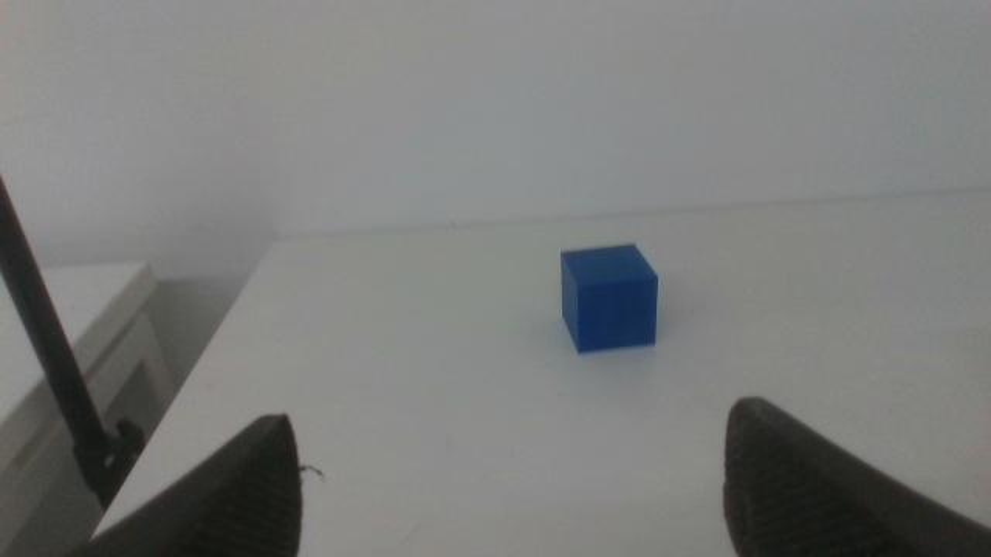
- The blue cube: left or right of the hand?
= right
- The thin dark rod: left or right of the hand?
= left
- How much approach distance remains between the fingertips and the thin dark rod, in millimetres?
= 289
